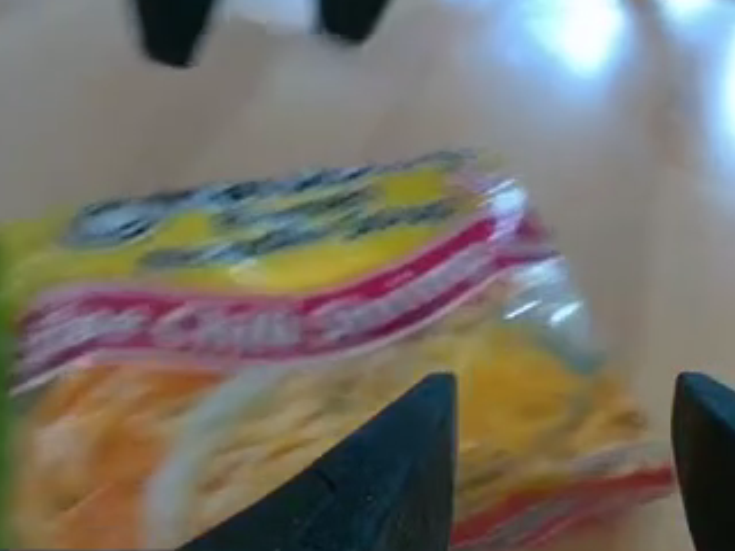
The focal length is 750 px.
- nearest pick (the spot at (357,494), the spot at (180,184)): spot at (357,494)
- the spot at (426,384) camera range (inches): 4
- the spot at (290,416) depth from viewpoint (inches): 6
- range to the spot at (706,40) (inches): 12
